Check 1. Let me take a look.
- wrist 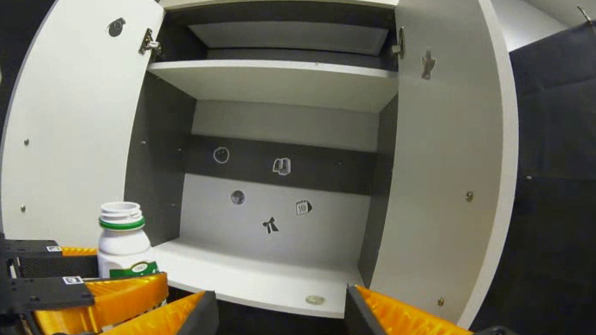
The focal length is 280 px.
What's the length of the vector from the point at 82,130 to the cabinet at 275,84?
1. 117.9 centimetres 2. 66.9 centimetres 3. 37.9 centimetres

3. 37.9 centimetres

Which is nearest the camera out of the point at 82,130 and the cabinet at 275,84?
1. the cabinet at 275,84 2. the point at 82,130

2. the point at 82,130

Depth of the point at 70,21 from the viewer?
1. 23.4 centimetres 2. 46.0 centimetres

1. 23.4 centimetres

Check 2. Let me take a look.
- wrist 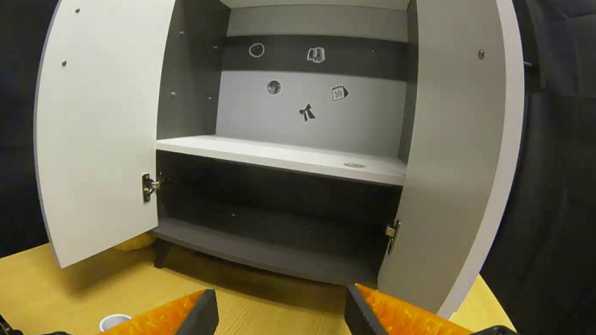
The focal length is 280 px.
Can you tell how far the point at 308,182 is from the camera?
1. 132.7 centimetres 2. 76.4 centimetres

2. 76.4 centimetres

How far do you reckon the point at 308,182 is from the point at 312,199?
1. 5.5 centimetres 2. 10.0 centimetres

1. 5.5 centimetres

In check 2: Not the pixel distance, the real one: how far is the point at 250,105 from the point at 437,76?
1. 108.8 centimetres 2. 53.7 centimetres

2. 53.7 centimetres

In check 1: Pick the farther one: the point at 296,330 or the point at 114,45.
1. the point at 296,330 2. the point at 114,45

1. the point at 296,330

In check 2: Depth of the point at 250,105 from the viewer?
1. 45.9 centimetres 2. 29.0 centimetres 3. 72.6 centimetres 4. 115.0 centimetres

3. 72.6 centimetres

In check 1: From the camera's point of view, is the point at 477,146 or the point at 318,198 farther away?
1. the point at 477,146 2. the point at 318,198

2. the point at 318,198

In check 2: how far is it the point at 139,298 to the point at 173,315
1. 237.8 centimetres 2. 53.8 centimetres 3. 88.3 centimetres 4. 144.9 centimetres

2. 53.8 centimetres

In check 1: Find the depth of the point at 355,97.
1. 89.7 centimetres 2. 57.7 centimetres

2. 57.7 centimetres

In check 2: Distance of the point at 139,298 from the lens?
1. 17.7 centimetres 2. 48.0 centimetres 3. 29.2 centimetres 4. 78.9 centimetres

2. 48.0 centimetres

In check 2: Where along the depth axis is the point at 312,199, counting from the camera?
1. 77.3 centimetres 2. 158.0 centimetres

1. 77.3 centimetres

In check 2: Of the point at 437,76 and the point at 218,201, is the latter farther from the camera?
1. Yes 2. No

1. Yes

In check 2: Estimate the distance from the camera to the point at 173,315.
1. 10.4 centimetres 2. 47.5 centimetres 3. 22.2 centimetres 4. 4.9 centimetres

1. 10.4 centimetres

